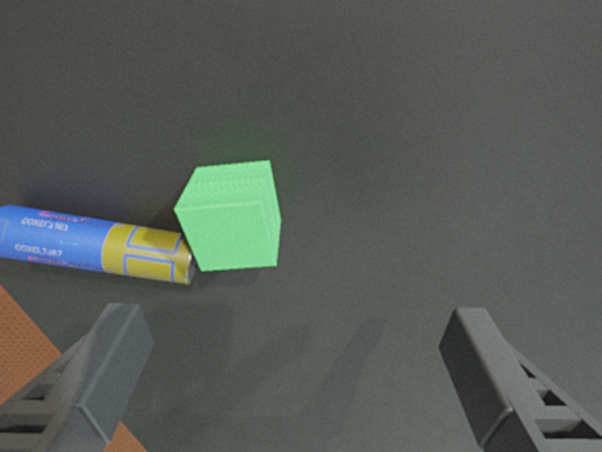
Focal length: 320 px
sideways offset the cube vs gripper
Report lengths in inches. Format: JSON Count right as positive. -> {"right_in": -0.7}
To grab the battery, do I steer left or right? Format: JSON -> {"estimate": "left"}
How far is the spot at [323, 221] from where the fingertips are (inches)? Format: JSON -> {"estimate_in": 1.5}
